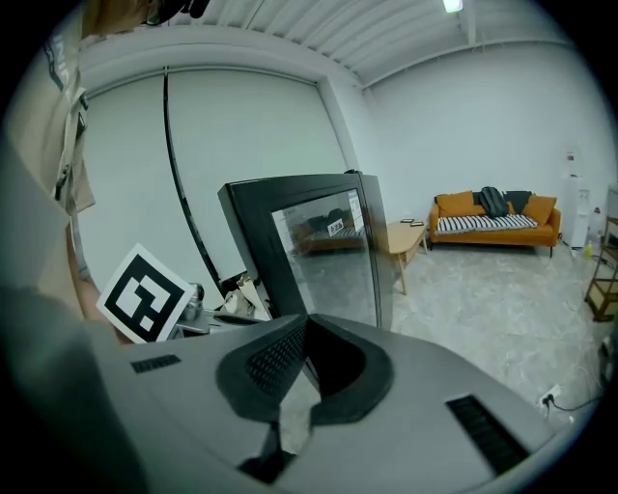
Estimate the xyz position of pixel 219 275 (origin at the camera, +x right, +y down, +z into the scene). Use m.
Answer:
(-0.716, 0.258, 1.031)

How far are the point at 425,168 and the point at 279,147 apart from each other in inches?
84.02

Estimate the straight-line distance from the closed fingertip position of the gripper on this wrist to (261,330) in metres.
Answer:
0.037

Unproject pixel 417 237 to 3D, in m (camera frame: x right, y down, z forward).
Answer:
(1.006, -0.047, 1.183)

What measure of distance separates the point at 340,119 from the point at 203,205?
5.850 ft

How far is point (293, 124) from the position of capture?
124.5 cm

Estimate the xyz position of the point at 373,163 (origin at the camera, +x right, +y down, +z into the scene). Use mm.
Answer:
(876, -1104, 1785)

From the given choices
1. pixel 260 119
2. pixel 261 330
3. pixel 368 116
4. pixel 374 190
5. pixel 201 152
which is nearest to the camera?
pixel 261 330

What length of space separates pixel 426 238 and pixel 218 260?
243.6cm

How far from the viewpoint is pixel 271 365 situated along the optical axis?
65mm

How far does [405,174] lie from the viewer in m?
2.004

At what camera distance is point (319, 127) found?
142.8cm

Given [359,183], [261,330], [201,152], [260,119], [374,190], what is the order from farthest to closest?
[260,119], [201,152], [374,190], [359,183], [261,330]

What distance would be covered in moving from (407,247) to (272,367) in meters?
1.328

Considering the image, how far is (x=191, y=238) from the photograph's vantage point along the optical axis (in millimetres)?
831

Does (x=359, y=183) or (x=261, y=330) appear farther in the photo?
(x=359, y=183)

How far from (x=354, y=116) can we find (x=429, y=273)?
85.08 inches

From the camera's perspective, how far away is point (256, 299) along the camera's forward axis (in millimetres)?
946

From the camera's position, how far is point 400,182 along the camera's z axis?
2117mm

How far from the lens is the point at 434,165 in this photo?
5.335ft

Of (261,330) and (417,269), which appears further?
(417,269)

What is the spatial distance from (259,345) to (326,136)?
1960 mm

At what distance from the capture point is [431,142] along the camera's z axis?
1504mm

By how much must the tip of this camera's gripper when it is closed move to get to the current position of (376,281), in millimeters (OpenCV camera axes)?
(248, 87, 390)

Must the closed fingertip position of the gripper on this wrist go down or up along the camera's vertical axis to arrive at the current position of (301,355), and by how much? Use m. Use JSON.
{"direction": "down", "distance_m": 0.026}

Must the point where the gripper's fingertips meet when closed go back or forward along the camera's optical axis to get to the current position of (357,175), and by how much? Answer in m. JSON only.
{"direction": "forward", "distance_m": 0.296}
